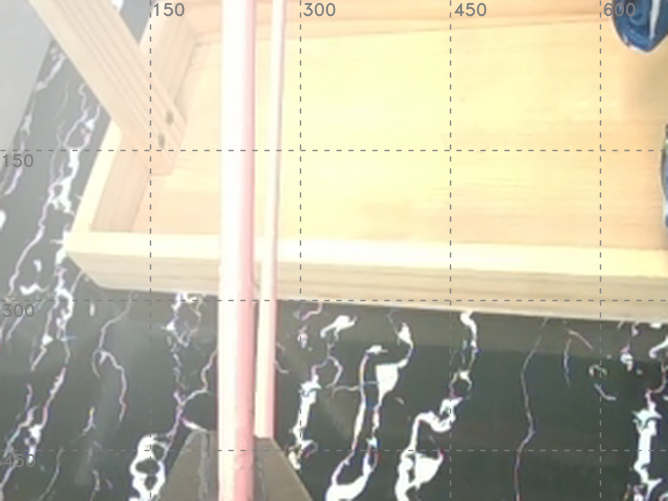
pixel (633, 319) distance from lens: 20.1 inches.
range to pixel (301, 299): 22.6 inches.
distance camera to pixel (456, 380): 20.5 inches.
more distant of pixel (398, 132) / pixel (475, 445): Pixel (398, 132).
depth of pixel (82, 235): 23.0 inches.
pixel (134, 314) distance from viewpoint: 23.8 inches.
